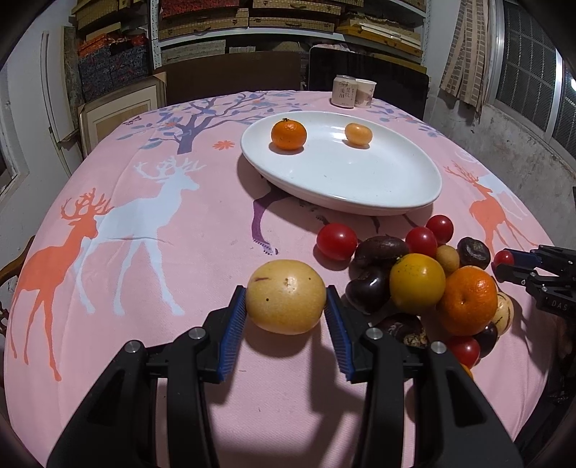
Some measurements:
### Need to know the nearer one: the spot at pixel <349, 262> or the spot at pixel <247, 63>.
the spot at pixel <349, 262>

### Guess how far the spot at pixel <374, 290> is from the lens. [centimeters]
13.0cm

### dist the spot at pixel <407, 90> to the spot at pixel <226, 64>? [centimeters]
127.7cm

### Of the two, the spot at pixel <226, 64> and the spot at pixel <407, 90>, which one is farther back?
the spot at pixel <407, 90>

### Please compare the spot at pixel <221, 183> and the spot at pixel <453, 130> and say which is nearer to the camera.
the spot at pixel <221, 183>

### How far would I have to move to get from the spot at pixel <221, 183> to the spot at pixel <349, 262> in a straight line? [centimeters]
16.1cm

